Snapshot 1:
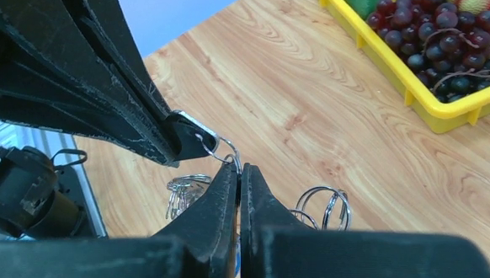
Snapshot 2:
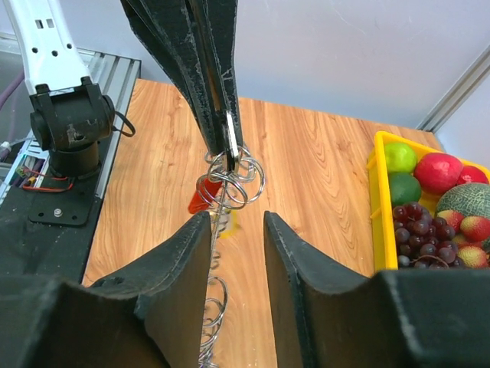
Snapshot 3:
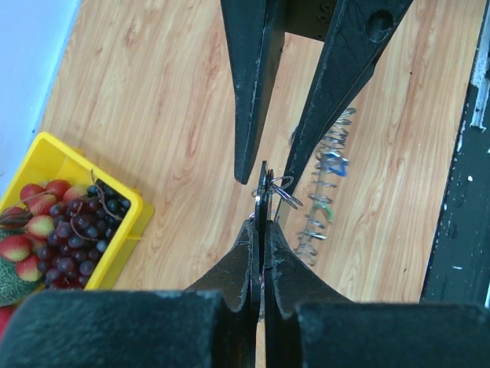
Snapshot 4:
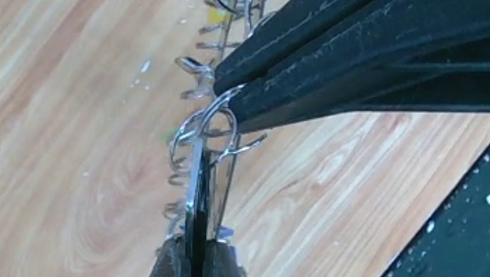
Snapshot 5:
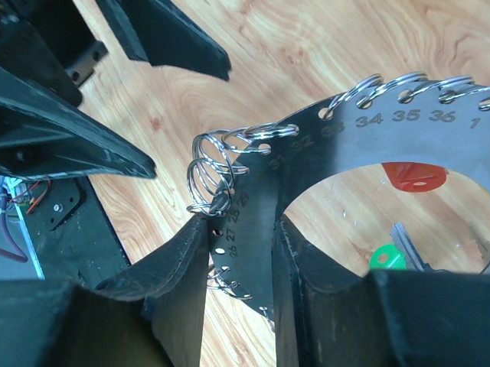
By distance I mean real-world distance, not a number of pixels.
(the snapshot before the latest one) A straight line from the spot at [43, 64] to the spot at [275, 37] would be 301mm long.
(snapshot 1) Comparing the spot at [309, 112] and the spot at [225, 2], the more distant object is the spot at [225, 2].
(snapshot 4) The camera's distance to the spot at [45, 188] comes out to 395mm.
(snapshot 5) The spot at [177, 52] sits 181mm from the camera.
